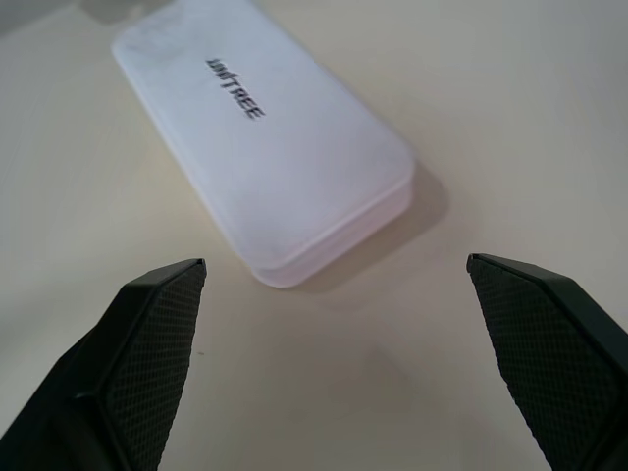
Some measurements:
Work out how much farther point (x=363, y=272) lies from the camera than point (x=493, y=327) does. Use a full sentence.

In this image, point (x=363, y=272) is behind point (x=493, y=327) by roughly 75mm.

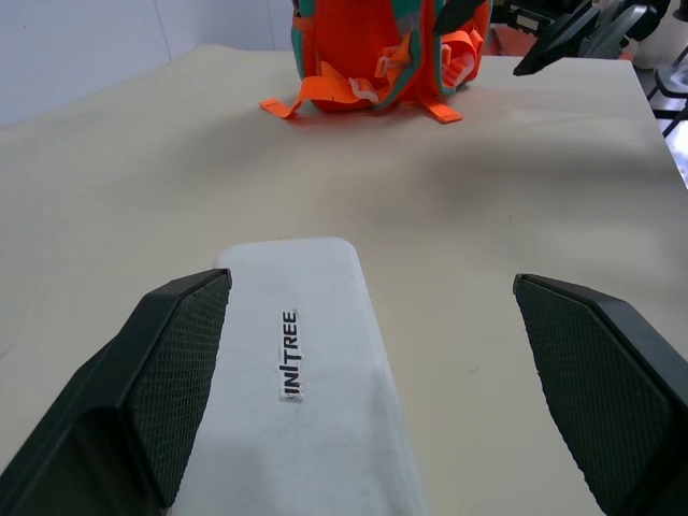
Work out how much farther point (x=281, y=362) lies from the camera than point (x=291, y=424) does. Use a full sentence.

In this image, point (x=281, y=362) is behind point (x=291, y=424) by roughly 25mm.

